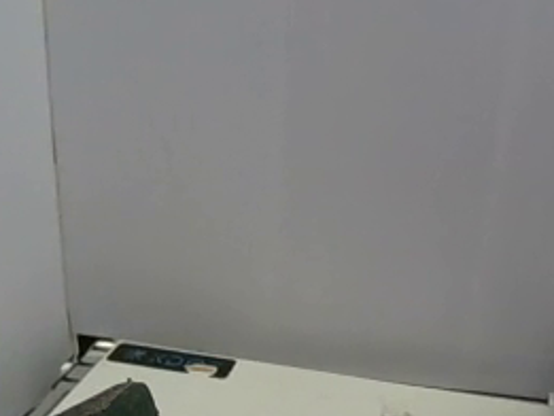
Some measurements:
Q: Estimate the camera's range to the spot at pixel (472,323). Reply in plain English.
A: The spot at pixel (472,323) is at a depth of 74 cm.
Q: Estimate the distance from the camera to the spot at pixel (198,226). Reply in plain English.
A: In camera coordinates, the spot at pixel (198,226) has a depth of 76 cm.
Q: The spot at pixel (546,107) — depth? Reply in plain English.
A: The depth of the spot at pixel (546,107) is 67 cm.
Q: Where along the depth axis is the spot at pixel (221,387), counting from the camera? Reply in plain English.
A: From the viewpoint of this photo, the spot at pixel (221,387) is 72 cm away.
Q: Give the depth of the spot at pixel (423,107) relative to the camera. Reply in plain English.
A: Looking through the camera, the spot at pixel (423,107) is about 69 cm away.
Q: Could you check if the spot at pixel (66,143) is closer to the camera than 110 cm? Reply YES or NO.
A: YES
